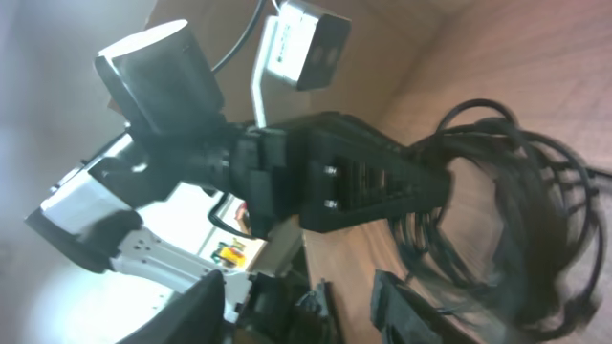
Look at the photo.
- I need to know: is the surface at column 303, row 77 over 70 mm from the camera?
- Yes.
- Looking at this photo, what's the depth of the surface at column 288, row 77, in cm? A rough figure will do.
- 17 cm.
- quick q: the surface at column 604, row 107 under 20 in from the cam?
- Yes.
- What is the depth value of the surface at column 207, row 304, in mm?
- 76 mm.
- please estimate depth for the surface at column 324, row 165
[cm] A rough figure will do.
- 17 cm.
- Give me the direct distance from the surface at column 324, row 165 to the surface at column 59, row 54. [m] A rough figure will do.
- 2.50 m.
